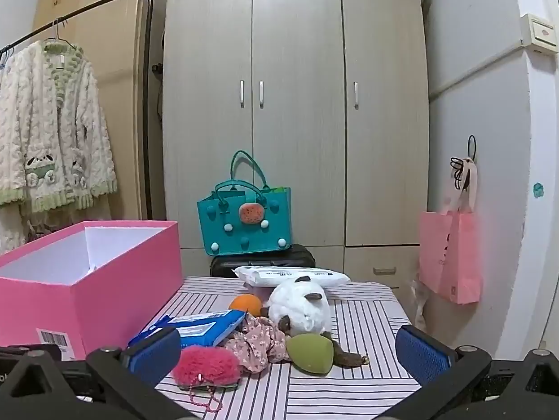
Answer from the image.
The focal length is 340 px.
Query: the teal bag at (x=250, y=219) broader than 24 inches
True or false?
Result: False.
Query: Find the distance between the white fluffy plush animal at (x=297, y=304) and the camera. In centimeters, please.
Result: Approx. 37.5 centimeters.
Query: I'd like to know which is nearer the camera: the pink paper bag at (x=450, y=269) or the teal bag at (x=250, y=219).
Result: The pink paper bag.
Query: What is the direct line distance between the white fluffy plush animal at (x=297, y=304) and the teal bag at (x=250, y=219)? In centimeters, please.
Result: Approx. 73.1 centimeters.
